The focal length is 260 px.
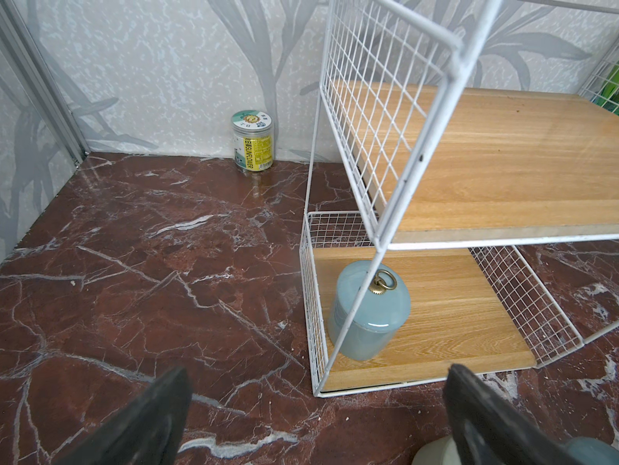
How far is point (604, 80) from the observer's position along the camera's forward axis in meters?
0.545

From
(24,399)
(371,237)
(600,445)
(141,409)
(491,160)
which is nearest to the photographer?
(141,409)

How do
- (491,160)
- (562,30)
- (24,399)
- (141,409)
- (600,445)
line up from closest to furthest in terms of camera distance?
(141,409) < (491,160) < (600,445) < (24,399) < (562,30)

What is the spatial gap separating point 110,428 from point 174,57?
553mm

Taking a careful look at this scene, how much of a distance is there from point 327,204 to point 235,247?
193 mm

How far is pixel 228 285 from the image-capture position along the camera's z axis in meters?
0.373

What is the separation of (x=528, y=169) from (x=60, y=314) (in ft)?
1.616

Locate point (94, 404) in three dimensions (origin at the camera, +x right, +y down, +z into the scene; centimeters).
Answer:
(-21.8, 16.3, 27.1)

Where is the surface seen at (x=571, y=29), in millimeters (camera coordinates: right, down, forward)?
(519, -376, 498)

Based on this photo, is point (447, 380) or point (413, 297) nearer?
point (447, 380)

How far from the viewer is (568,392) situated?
0.325 meters

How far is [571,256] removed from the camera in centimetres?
49.0

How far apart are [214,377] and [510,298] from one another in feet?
1.463

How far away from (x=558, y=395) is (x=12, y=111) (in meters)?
0.880

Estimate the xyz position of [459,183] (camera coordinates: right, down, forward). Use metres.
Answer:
(0.089, -0.027, 0.151)

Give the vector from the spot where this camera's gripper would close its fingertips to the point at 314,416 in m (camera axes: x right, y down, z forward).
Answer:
(0.003, 0.136, 0.187)

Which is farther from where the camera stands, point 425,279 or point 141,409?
point 425,279

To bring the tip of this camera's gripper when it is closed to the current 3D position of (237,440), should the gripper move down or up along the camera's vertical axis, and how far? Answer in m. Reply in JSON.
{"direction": "down", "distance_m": 0.145}

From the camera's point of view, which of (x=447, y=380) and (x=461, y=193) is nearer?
(x=447, y=380)

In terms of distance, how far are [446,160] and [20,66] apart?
24.98 inches

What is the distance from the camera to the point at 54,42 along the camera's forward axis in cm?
43.2

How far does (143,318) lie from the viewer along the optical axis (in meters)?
0.331

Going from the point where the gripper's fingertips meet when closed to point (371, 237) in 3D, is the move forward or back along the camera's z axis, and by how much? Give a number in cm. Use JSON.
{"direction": "forward", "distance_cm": 3.4}

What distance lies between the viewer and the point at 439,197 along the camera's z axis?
5.58 inches

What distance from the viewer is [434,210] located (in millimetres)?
134

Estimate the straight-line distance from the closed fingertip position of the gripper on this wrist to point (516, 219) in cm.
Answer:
12.9

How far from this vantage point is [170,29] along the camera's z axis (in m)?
0.438
